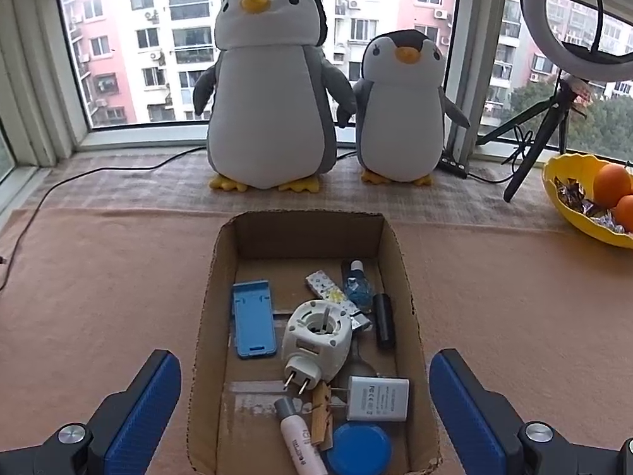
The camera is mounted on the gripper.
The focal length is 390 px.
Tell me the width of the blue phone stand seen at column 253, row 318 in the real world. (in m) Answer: 0.040 m wide.
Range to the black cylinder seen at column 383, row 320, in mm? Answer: 353 mm from the camera.
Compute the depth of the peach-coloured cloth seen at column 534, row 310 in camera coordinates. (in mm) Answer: Roughly 378 mm from the viewpoint.
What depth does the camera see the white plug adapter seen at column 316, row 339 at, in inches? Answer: 11.7 in.
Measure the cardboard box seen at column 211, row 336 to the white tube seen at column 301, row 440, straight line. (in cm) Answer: Around 11.5 cm, point to point.
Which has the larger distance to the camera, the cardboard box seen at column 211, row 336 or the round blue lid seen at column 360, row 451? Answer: The farther one is the cardboard box.
